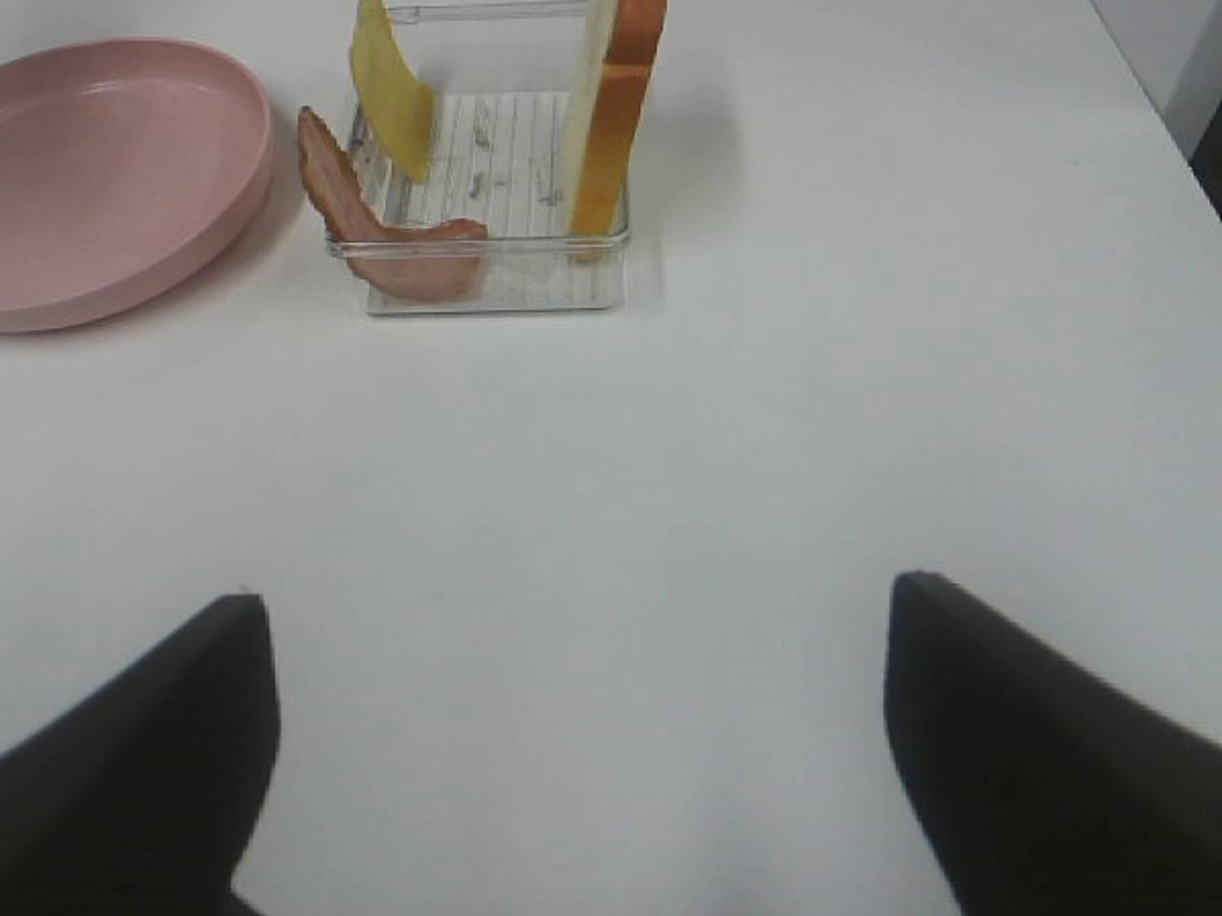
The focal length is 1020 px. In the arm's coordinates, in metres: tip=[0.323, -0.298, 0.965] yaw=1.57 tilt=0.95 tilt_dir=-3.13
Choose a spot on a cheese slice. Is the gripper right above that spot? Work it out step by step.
Cheese slice: at (625, 13)
Spot straight below the gripper: (571, 912)
Offset right in the image ≈ 0.026 m
Offset up in the image ≈ 0.309 m
Image right, in the arm's axes = (cos(yaw), sin(yaw)) = (cos(1.57), sin(1.57)) = (0.001, 1.000)
Image up, in the arm's axes = (-sin(yaw), cos(yaw)) = (-1.000, 0.001)
Move = offset right × image right + offset up × image up = 0.026 × (0.001, 1.000) + 0.309 × (-1.000, 0.001) = (-0.309, 0.026) m
Target = tip + move = (0.323, -0.298) + (-0.309, 0.026) = (0.014, -0.272) m
Length of the move = √((-0.309)² + 0.026²) = 0.310 m
Lined up (within 0.02 m)? 0.310 ≥ 0.02, so no
